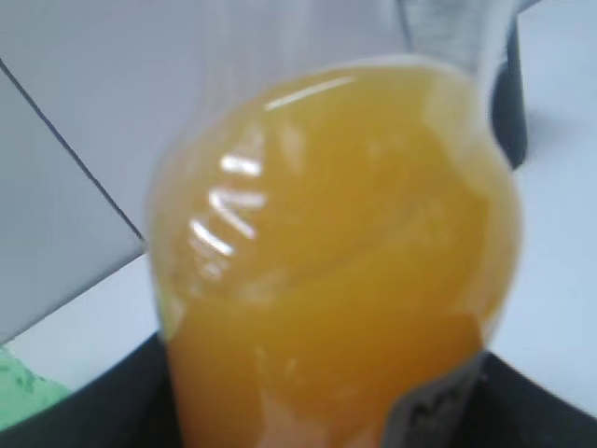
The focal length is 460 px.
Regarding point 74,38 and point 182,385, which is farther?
point 74,38

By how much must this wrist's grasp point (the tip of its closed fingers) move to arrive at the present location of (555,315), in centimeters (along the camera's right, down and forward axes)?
(11.3, 1.6, 9.0)

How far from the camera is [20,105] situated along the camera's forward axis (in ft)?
1.015

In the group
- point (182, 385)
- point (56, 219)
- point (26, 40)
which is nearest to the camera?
point (182, 385)

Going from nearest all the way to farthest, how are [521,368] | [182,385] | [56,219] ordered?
[182,385] < [521,368] < [56,219]

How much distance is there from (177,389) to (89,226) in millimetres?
317

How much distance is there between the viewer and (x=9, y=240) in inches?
13.55

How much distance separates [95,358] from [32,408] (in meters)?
0.066

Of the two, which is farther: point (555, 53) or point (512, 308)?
point (555, 53)

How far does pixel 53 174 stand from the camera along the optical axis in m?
0.340

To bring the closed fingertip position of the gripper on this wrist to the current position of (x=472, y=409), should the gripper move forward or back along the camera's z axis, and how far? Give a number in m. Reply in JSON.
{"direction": "back", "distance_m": 0.043}

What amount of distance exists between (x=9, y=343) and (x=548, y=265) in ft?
1.210

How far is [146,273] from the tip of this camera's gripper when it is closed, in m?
0.260

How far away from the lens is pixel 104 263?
0.380 metres

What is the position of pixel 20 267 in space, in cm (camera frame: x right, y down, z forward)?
(-21.6, 4.4, 35.4)

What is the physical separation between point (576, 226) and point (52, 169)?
34.2 centimetres

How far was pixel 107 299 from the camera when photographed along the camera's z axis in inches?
13.54

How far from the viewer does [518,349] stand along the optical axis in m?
0.205

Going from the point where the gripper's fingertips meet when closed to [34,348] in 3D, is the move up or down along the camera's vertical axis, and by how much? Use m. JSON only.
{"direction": "down", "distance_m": 0.067}

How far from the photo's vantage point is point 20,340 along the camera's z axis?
13.59 inches

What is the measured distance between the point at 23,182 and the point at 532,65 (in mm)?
395

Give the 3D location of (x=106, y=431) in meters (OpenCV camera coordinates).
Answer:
(-0.027, 0.031, 0.064)

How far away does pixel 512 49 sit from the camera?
0.264m

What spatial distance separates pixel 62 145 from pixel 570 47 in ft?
1.298

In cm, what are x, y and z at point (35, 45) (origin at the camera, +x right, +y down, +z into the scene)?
(-17.1, -10.6, 29.7)

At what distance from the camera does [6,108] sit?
1.006 feet
